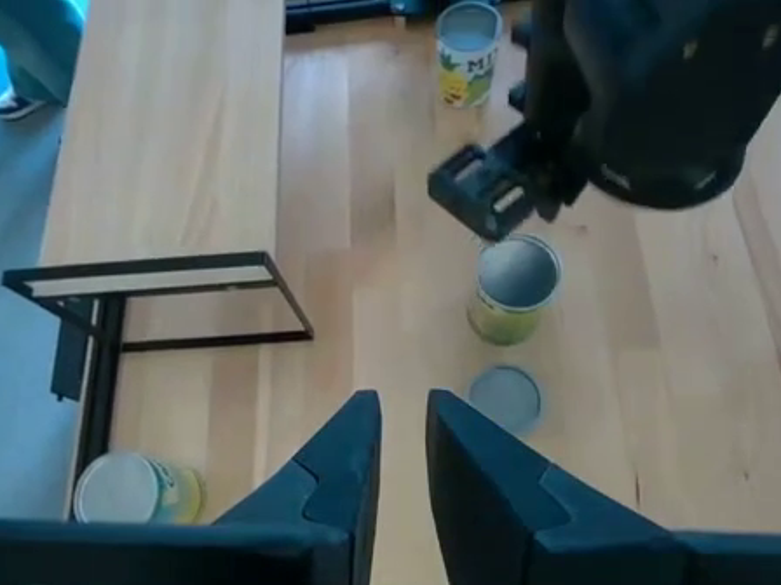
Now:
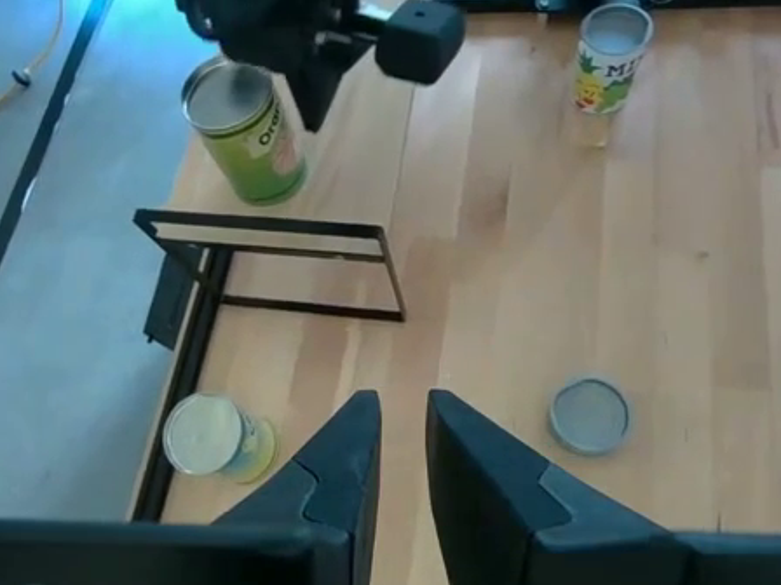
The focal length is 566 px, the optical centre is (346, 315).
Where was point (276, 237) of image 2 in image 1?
[160, 279]
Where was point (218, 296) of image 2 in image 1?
[117, 346]
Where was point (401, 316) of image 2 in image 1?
[308, 334]
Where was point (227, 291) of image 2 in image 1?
[125, 339]
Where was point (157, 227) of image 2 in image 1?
[33, 286]
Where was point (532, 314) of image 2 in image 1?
[435, 311]
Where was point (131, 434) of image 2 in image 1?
[60, 495]
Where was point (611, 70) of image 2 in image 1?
[471, 65]
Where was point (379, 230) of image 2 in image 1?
[264, 255]
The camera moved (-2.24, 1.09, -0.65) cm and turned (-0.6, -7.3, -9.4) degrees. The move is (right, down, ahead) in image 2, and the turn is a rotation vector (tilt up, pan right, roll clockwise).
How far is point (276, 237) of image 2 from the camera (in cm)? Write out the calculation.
Match in image 1: (160, 279)
Lens distortion: small
With the camera's turn undone = (160, 279) rotated by (0.6, 7.3, 9.4) degrees = (245, 251)
Parallax in x = 245 - 276 = -31 px
Pixels from centre = 245 - 346 = -101 px
Depth = (focal length · move right - pixels from centre · move ahead) / parallax = (566 · (-2.24) - (-101) · (-0.65)) / (-31) = (-1267.84 - 65.65) / (-31) = -1333.49 / (-31) = 43.0 cm
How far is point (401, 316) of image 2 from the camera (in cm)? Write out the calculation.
Match in image 1: (308, 334)
Lens distortion: small
With the camera's turn undone = (308, 334) rotated by (0.6, 7.3, 9.4) degrees = (378, 328)
Parallax in x = 378 - 401 = -23 px
Pixels from centre = 378 - 346 = 32 px
Depth = (focal length · move right - pixels from centre · move ahead) / parallax = (566 · (-2.24) - 32 · (-0.65)) / (-23) = (-1267.84 - (-20.8)) / (-23) = -1247.04 / (-23) = 54.2 cm
